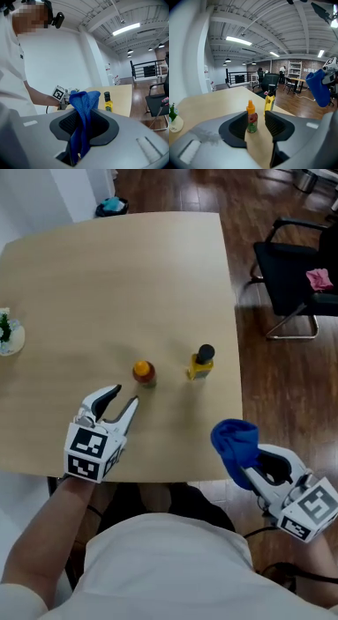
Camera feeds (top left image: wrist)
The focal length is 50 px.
Which object, the black cap at (x=107, y=96) or the spot at (x=128, y=94), has more distance to the camera?
the spot at (x=128, y=94)
Of the spot at (x=93, y=46) and the spot at (x=118, y=96), which sits deeper in the scene?
the spot at (x=93, y=46)
Depth-wise, which is further back, the spot at (x=46, y=51) or the spot at (x=97, y=57)?
the spot at (x=97, y=57)
What depth does the camera see the spot at (x=51, y=86) at in inches?
roughly 32.3 inches
i need the depth for the spot at (x=48, y=64)
Give it in inches.
roughly 31.6 inches
